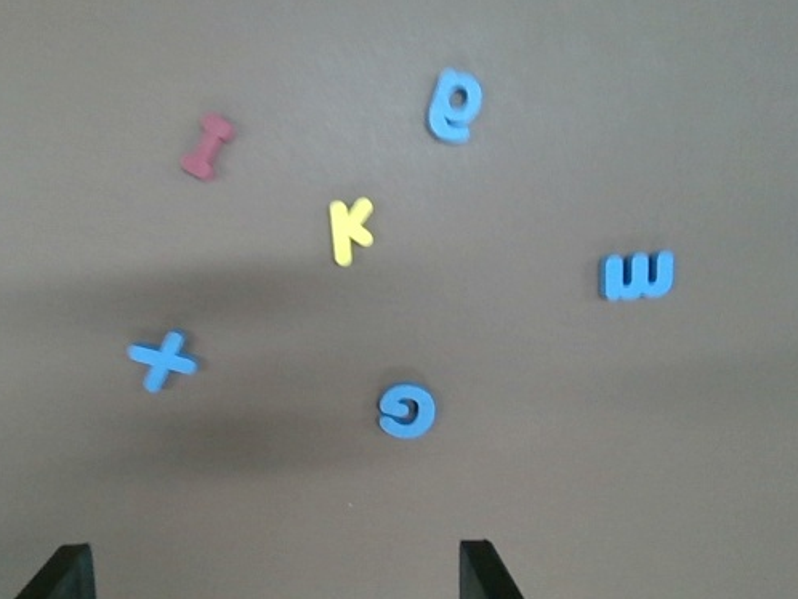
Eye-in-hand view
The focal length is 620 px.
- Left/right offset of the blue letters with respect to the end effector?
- About 6.1 cm right.
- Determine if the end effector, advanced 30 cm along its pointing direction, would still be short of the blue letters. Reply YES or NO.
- NO.
